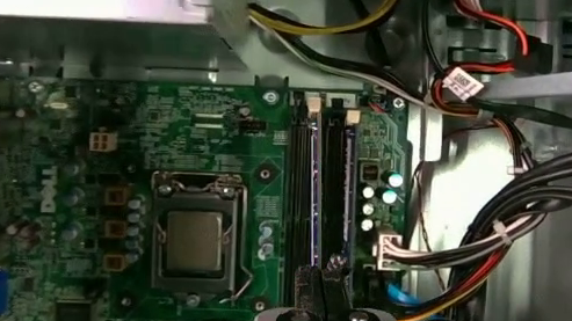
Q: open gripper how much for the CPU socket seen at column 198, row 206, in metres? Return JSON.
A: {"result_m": 0.049}
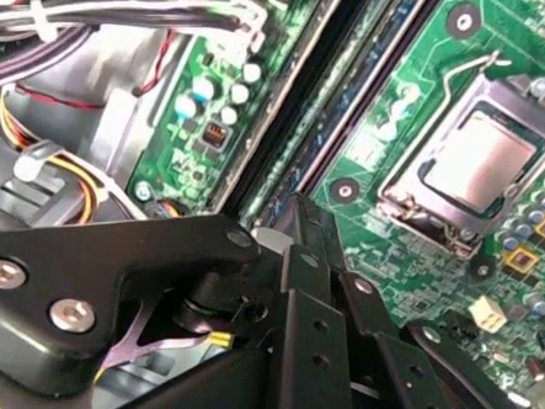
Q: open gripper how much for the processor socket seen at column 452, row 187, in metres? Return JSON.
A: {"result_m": 0.066}
